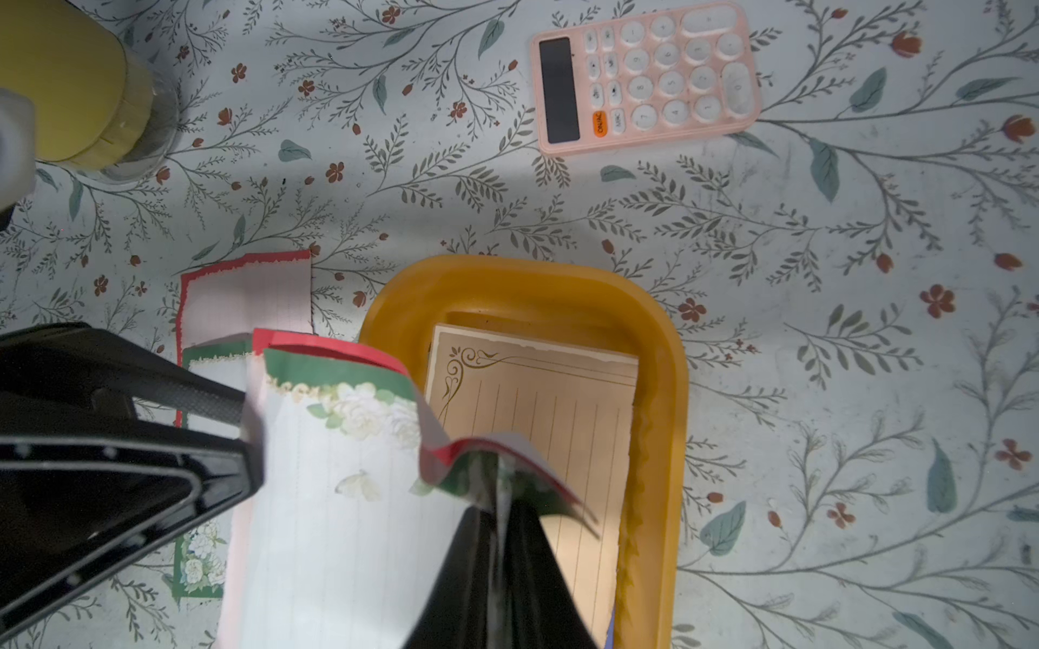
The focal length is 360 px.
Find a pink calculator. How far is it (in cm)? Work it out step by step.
Location: (645, 72)
Endpoints: (535, 97), (754, 62)
Size in the image = √((754 - 535)² + (97 - 62)²) = 222 px
Actual size ≈ 14.3 cm
Distance from the camera = focal length · actual size / size in the image = 360 · 14.3 / 222 = 23.2 cm
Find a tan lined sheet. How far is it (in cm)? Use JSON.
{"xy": [562, 404], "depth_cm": 22.3}
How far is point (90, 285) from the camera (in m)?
0.323
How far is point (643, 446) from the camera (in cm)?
19.7
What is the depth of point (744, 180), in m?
0.236
